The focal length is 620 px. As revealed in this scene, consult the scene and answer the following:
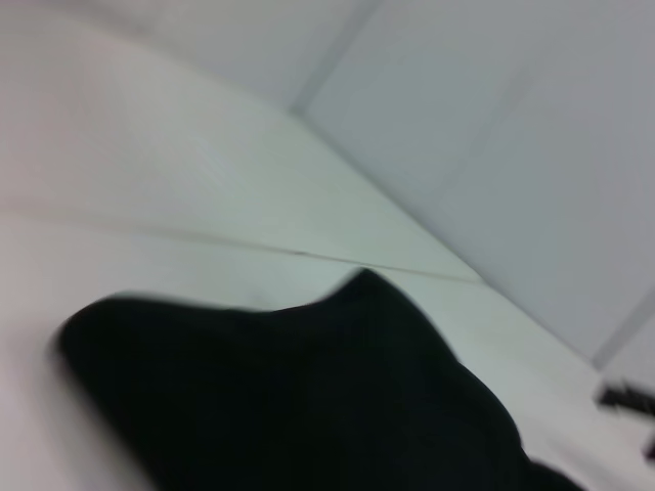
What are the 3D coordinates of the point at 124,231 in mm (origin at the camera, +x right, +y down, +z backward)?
(-138, -13, -440)

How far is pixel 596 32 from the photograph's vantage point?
929 millimetres

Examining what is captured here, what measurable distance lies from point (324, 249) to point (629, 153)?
19.71 inches

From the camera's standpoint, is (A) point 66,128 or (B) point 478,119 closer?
(A) point 66,128

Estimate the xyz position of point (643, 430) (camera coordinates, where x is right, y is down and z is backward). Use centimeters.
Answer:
(38.3, 21.5, -74.8)

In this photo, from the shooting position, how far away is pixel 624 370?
2.825 feet

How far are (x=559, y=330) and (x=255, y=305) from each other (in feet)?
2.000

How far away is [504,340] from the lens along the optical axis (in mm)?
762

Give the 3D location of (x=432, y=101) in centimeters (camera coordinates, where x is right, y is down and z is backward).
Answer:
(19.3, -25.5, -107.7)

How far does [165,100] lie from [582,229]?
607 millimetres

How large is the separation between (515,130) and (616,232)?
22.2 centimetres

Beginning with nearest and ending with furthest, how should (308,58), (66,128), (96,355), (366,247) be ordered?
(96,355), (66,128), (366,247), (308,58)

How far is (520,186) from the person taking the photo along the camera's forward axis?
0.971 m

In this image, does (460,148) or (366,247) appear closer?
(366,247)

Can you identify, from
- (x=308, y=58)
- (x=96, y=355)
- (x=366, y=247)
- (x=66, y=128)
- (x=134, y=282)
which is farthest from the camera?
(x=308, y=58)

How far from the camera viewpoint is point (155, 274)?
416 mm

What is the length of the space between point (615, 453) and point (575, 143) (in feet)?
1.571

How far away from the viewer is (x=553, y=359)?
81.2cm

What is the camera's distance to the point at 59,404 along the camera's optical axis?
0.915 feet

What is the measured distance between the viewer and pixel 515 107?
3.247 ft

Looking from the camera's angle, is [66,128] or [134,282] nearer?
[134,282]

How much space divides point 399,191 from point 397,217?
104 millimetres

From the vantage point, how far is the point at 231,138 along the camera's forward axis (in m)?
0.802
